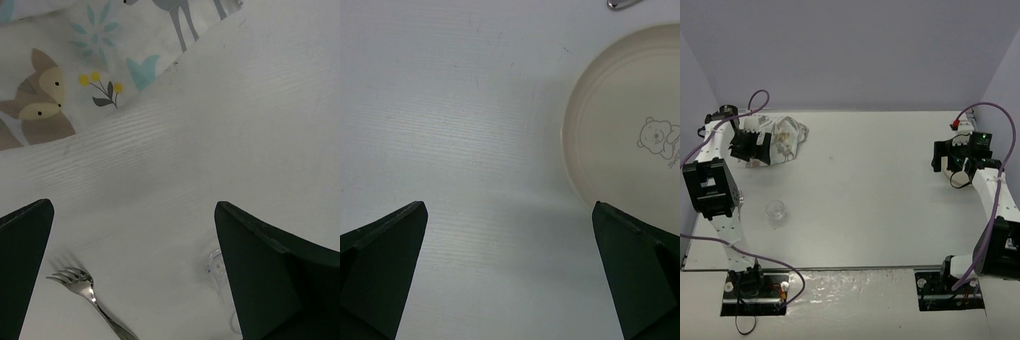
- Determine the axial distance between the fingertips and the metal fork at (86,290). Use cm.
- About 0.8 cm.
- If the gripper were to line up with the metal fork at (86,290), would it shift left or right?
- Left.
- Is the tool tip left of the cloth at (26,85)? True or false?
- False.
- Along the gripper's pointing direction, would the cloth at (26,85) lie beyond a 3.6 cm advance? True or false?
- True.
